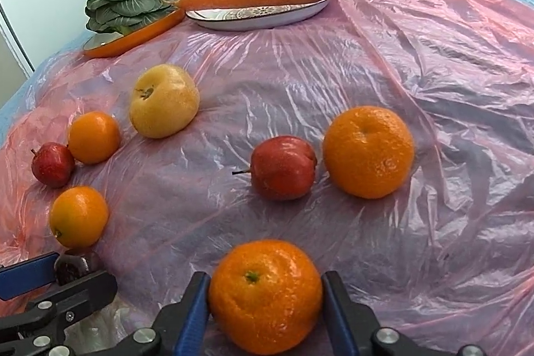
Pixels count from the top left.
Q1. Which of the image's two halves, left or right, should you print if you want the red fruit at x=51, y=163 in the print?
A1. left

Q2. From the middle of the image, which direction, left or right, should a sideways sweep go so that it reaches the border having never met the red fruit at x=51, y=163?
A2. right

